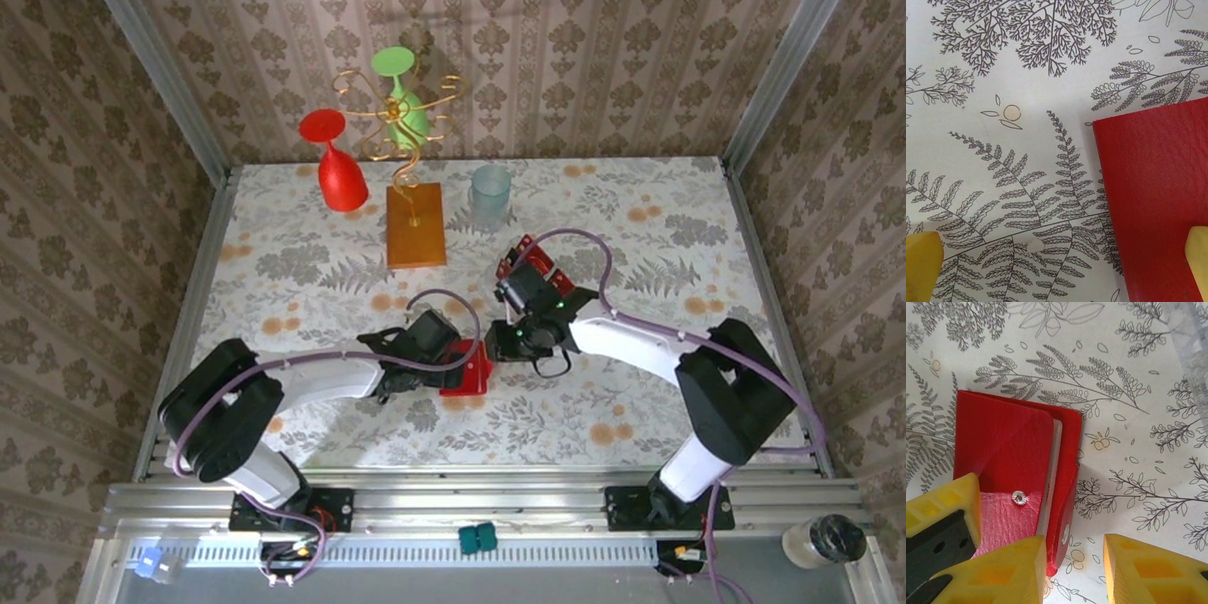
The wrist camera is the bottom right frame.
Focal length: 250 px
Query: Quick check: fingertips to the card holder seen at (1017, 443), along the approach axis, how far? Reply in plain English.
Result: The forward offset of the card holder seen at (1017, 443) from the gripper's fingertips along the approach axis is 2.3 in.
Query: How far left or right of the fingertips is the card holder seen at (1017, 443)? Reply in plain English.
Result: Relative to the jaws, the side-to-side position of the card holder seen at (1017, 443) is 1.2 in to the left.
